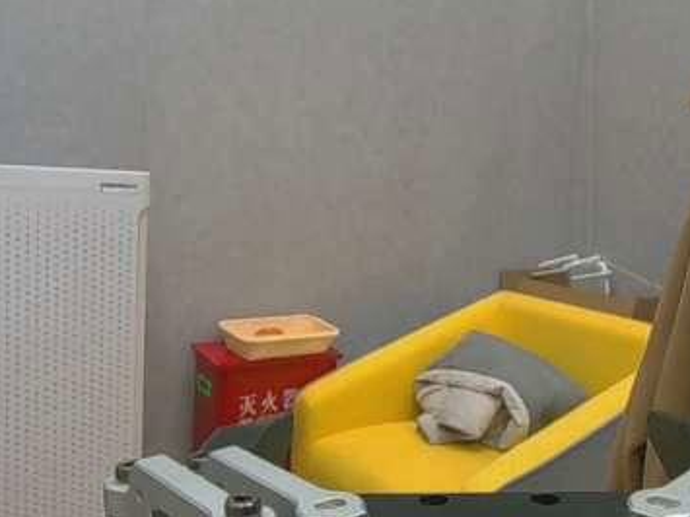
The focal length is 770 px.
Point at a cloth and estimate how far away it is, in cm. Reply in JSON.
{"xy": [492, 391], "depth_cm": 189.2}
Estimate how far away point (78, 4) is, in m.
1.829
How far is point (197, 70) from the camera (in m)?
2.014
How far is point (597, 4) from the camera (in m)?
2.741
